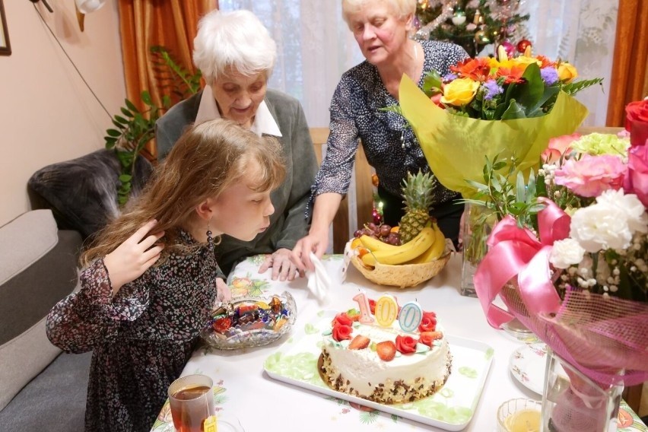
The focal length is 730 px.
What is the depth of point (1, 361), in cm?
180.5
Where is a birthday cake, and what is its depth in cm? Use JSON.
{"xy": [385, 352], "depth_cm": 134.9}
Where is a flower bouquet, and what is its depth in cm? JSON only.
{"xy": [490, 121], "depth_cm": 150.6}
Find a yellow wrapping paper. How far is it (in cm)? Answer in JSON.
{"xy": [481, 136], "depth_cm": 152.2}
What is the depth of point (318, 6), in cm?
311.5
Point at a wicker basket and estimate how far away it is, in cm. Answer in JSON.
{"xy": [401, 271], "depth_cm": 170.9}
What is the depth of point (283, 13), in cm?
316.3
